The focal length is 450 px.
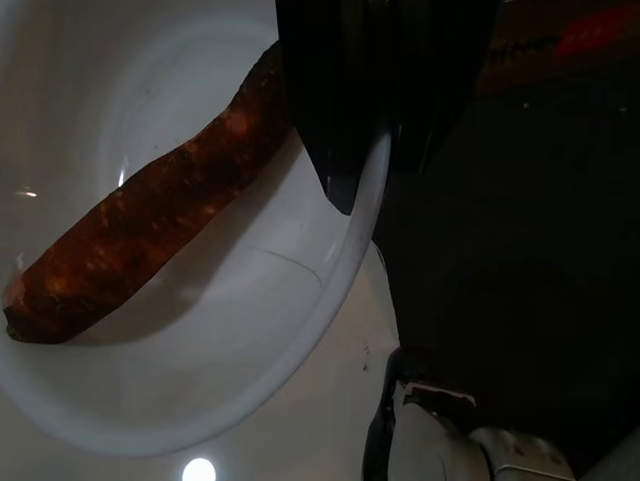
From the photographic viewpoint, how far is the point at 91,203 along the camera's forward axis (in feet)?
0.489

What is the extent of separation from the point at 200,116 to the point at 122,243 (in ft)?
0.160

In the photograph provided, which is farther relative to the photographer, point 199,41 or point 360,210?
point 199,41

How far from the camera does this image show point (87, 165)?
0.498 feet

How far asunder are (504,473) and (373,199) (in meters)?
0.207

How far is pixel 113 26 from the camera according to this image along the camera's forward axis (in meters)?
0.144

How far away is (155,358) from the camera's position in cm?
12.5

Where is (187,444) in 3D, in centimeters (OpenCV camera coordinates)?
(-2.7, 4.2, 9.2)

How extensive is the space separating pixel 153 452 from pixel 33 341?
0.050m

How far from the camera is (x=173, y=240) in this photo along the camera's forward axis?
0.150m

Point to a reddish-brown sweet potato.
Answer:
(141, 238)

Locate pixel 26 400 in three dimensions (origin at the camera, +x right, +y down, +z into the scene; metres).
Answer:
(-0.070, 0.038, 0.108)

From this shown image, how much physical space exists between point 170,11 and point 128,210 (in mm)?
65

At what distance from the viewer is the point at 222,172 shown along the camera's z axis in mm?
149

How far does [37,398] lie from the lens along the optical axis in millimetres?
108

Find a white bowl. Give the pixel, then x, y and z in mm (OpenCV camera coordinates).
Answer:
(141,415), at (-43, 42, 107)

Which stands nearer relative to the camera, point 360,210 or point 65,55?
point 360,210

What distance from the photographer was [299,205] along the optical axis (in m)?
0.124
